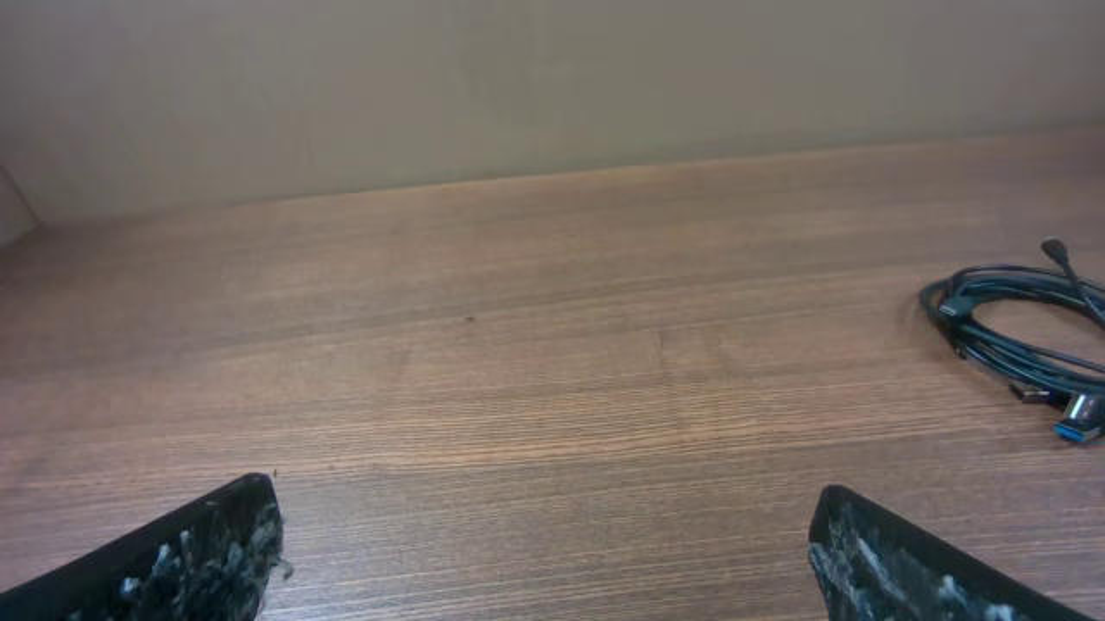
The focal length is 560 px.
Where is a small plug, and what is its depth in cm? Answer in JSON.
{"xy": [1079, 425], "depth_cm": 27.0}
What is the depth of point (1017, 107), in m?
0.581
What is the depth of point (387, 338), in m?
0.384
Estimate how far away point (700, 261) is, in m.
0.430
